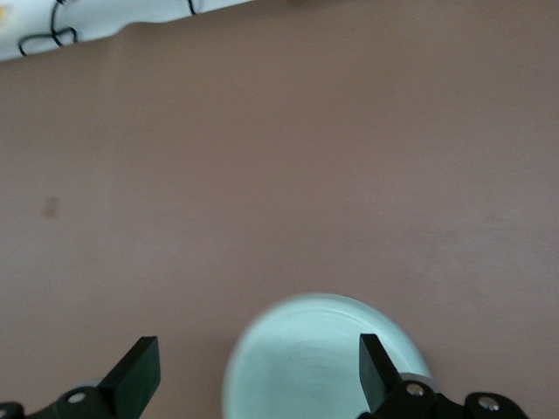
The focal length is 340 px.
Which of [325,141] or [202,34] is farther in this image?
[202,34]

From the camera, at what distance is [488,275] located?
0.28m

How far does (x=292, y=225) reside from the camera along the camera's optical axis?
13.76 inches

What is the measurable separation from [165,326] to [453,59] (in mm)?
409

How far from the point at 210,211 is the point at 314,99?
0.560 feet

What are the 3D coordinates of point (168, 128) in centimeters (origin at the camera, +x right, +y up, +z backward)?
(-14.8, 11.0, -43.8)

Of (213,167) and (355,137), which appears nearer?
(355,137)

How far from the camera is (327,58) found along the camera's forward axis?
1.255 ft

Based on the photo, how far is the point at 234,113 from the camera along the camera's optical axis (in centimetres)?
40.8

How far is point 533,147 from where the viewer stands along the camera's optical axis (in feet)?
0.96

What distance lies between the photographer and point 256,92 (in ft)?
1.33

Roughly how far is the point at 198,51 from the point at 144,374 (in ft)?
1.41

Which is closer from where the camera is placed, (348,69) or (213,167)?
(348,69)

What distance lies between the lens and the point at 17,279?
46.5 cm

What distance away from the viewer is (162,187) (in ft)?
1.37

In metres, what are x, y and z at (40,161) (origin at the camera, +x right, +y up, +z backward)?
(-0.367, 0.079, -0.509)

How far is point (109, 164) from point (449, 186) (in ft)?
1.37
